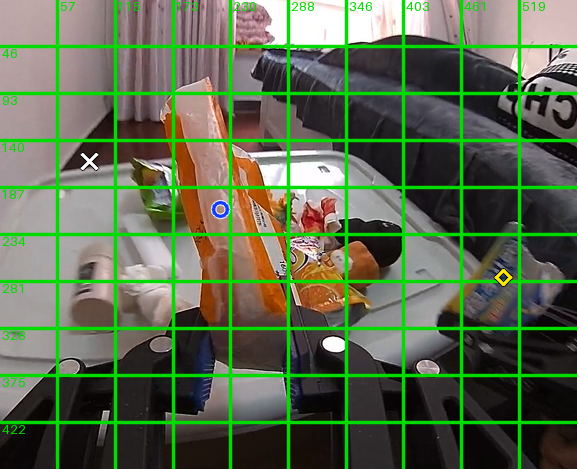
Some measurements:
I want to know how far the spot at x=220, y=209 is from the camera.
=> Approx. 8.5 centimeters
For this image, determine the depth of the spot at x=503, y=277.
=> Approx. 15.7 centimeters
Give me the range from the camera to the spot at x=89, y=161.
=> Approx. 130.0 centimeters
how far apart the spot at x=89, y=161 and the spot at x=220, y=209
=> Approx. 160.5 centimeters
